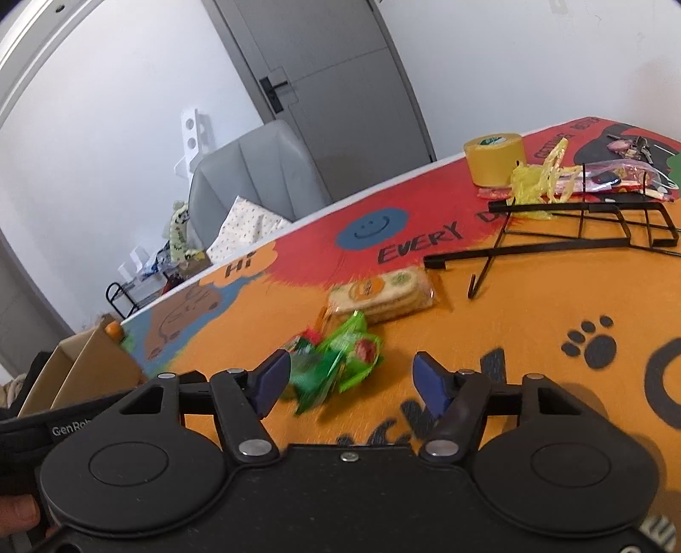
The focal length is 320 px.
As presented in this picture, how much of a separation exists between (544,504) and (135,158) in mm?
2233

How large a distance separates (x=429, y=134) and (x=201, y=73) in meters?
1.418

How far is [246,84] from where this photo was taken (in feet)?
4.920

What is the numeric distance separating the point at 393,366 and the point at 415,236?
6.57 inches

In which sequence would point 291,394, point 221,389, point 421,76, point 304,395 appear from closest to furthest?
point 221,389, point 304,395, point 291,394, point 421,76

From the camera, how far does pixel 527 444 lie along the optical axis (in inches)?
2.07

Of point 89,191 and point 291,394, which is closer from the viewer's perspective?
point 291,394

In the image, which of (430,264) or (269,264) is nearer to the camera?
(430,264)

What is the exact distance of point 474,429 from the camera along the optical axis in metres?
0.063

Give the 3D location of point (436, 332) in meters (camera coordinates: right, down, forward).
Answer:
(0.065, 0.039, 0.229)

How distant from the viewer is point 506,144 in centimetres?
32.4

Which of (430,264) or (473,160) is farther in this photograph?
(473,160)

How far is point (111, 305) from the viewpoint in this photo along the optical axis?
209.6 centimetres

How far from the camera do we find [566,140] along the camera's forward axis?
0.799ft

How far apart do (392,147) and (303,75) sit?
2.291 ft

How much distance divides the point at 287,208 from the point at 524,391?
1.002m

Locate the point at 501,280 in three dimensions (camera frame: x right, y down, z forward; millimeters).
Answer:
(124, 0, 239)

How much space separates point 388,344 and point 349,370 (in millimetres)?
47

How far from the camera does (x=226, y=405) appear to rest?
0.240 ft

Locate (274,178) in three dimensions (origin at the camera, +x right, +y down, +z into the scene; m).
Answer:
(-0.243, -0.329, 0.975)

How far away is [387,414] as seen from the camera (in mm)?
192

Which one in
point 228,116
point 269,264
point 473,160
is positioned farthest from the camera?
point 228,116

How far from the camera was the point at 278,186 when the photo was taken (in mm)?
986
